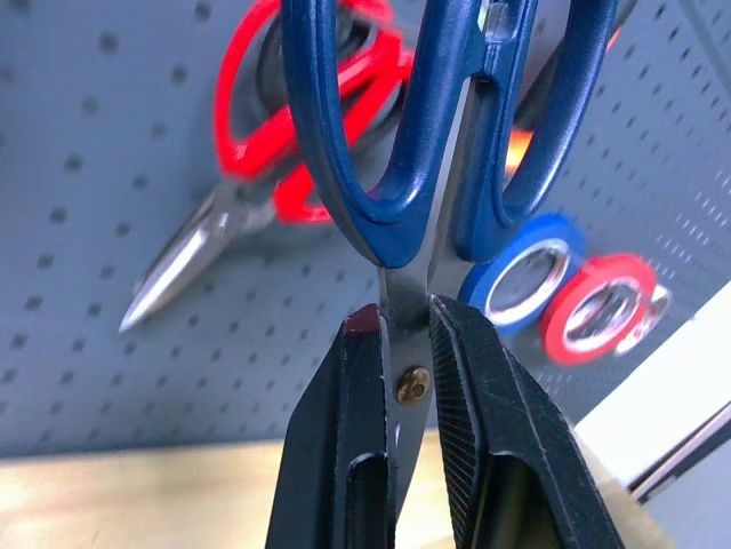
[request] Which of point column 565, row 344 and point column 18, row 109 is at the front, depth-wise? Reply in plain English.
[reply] Point column 18, row 109.
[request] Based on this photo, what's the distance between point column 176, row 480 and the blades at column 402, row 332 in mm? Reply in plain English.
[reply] 260 mm
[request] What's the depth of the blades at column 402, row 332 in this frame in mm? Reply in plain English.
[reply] Looks like 102 mm.
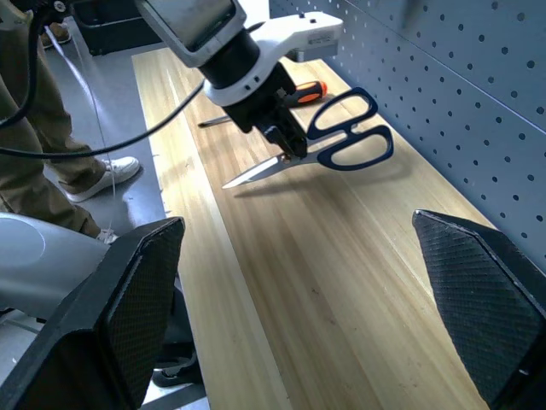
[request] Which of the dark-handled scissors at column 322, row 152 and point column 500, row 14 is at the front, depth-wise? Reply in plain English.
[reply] Point column 500, row 14.
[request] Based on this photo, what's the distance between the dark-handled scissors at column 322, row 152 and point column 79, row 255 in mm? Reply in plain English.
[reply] 277 mm
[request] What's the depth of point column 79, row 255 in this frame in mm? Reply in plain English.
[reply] Looks like 353 mm.
